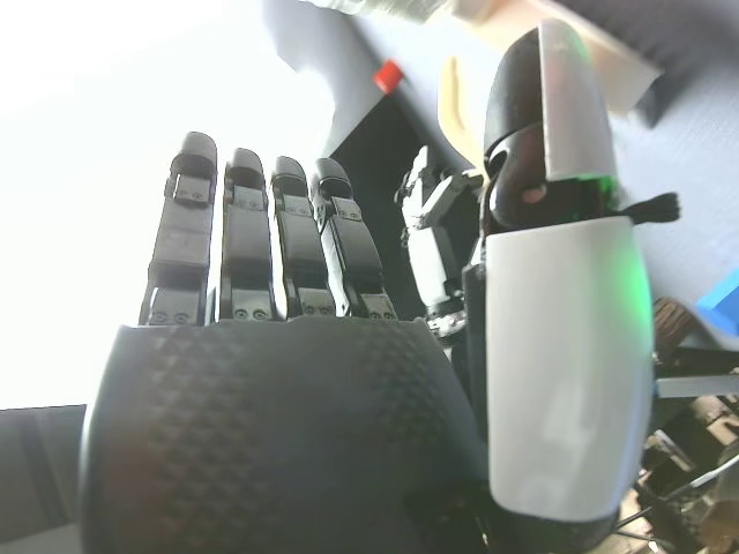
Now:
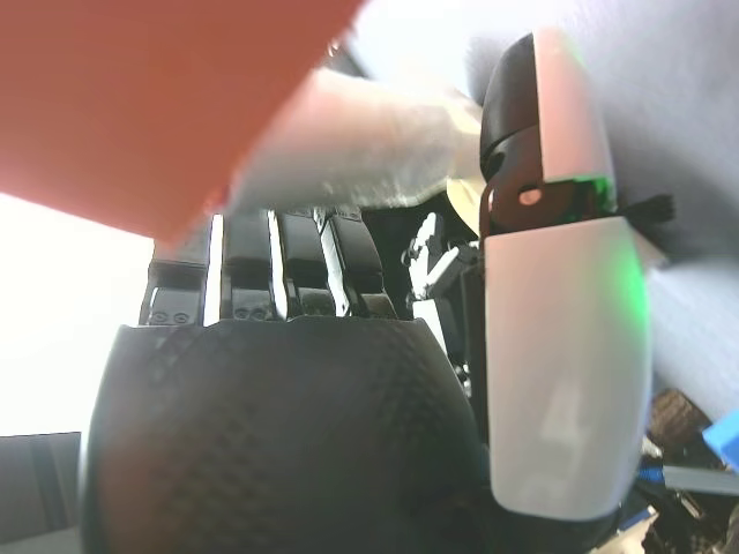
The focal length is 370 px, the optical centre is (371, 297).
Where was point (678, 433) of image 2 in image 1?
[671, 335]
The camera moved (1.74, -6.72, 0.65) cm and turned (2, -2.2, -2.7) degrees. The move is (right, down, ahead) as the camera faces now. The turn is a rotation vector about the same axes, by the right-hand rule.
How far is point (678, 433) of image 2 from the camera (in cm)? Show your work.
Same point in image 1: (671, 335)
Lens distortion: too large to triangulate
Depth by eye ≈ 34.6 cm
